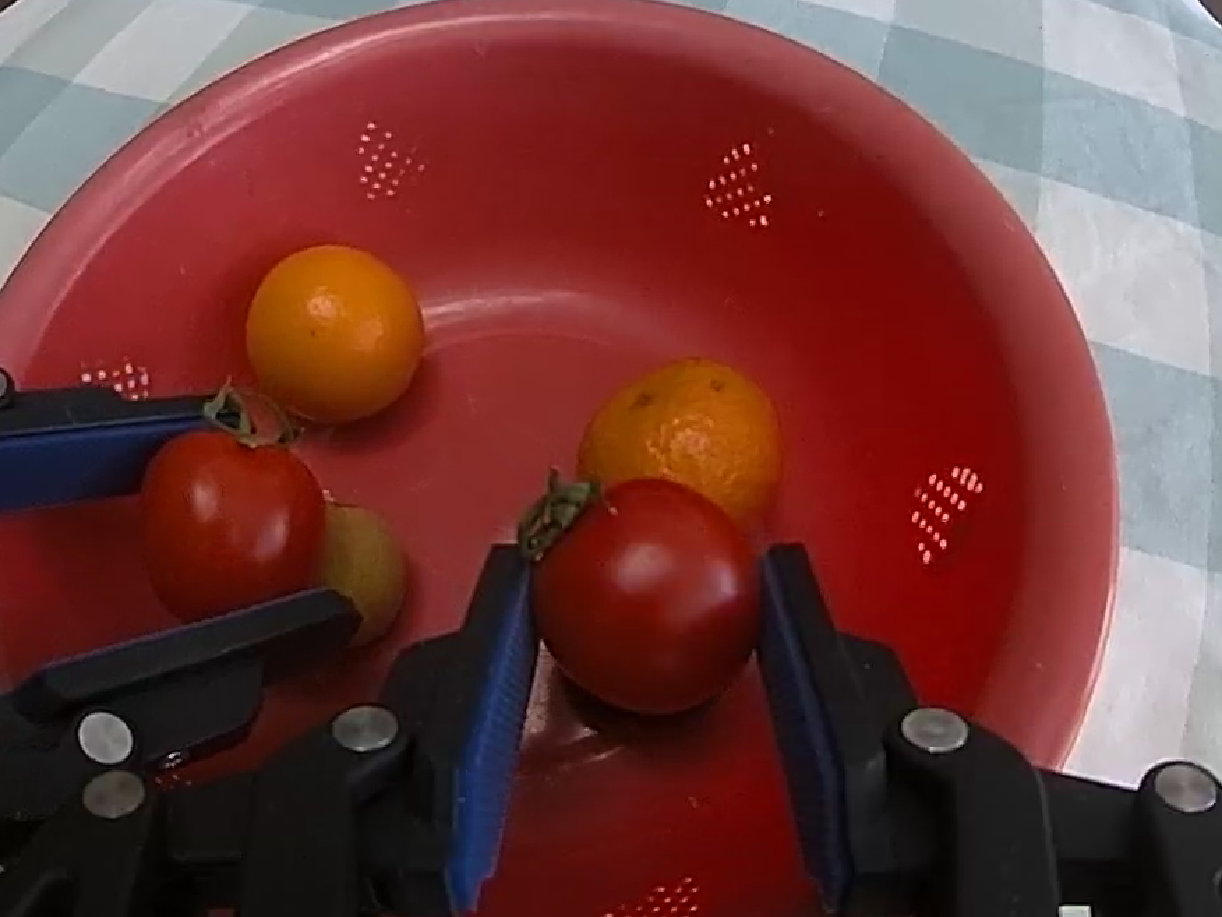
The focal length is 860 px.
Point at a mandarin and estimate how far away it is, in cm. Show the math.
Position in the image: (681, 437)
Endpoints: (603, 405), (781, 460)
Size in pixels = √((781 - 603)² + (460 - 405)²) = 186 px
Real size ≈ 3.2 cm
Depth = focal length · real size / size in pixels = 860 · 3.2 / 186 = 14.8 cm
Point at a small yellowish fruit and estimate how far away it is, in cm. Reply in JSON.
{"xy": [364, 572], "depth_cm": 13.9}
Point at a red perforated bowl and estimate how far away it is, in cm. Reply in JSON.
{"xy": [1032, 391], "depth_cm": 11.9}
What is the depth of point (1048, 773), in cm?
7.4
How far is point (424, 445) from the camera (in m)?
0.173
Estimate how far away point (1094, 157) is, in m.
0.220
